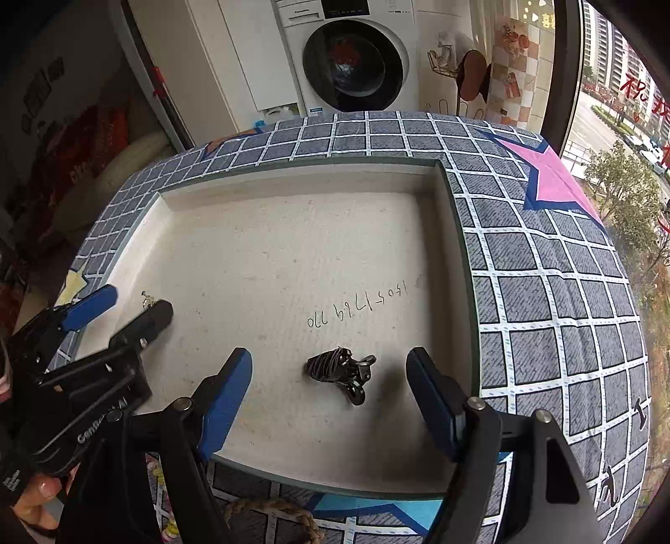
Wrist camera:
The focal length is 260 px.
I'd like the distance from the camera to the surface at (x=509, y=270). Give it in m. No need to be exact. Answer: 0.15
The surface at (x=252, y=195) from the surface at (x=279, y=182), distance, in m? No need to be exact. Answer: 0.03
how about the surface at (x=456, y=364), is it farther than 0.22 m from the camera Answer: no
